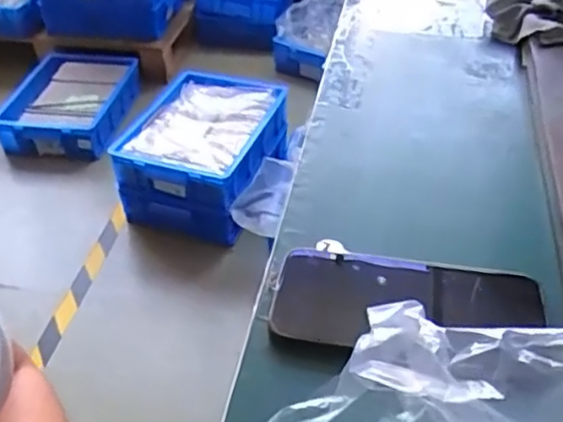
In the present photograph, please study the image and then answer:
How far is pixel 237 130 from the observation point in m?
1.60

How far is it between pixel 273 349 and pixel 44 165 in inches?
64.68

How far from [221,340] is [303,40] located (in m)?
1.15

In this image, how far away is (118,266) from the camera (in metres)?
1.57

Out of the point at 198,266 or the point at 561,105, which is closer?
the point at 561,105

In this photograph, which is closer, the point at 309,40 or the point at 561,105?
the point at 561,105

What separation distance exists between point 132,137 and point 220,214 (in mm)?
298

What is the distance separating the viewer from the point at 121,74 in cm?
205.1

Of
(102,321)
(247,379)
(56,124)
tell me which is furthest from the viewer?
(56,124)

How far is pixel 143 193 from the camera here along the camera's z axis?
61.62 inches

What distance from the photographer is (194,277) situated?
154.9cm

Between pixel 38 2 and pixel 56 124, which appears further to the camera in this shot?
pixel 38 2

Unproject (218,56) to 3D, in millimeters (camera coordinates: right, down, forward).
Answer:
(-235, -572, 2394)

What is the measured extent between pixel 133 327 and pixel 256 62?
3.848 ft

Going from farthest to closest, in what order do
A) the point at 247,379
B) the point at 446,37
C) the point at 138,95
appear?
the point at 138,95 > the point at 446,37 > the point at 247,379

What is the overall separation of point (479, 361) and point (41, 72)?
2.09 m

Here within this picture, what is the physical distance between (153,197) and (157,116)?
8.82 inches

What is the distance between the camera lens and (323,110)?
1.940 feet

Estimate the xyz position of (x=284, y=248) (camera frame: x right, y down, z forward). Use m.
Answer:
(0.002, 0.026, 0.439)

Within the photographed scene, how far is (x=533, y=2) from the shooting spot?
66.2cm

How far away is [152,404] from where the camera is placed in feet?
4.33

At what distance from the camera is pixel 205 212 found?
58.92 inches

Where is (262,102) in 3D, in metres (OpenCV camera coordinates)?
(-0.047, -0.271, 1.614)
